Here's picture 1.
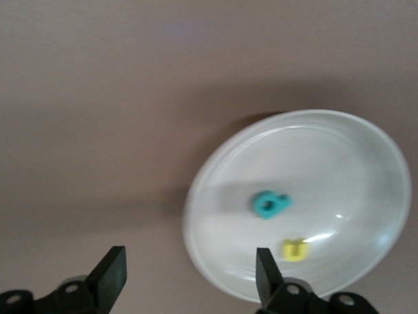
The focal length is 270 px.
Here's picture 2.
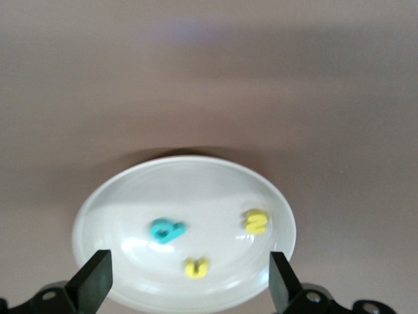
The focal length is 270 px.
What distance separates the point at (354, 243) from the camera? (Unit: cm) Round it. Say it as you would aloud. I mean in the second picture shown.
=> twenty-nine centimetres
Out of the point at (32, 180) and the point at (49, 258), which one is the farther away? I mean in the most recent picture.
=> the point at (49, 258)
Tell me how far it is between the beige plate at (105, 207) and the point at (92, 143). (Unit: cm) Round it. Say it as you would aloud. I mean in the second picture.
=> six centimetres
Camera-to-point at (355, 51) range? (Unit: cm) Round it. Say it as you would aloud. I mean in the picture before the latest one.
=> twenty-one centimetres
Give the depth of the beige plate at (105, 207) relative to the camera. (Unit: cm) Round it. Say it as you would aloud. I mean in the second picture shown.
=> twenty-three centimetres
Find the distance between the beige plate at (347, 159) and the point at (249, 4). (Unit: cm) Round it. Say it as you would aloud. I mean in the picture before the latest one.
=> fifteen centimetres
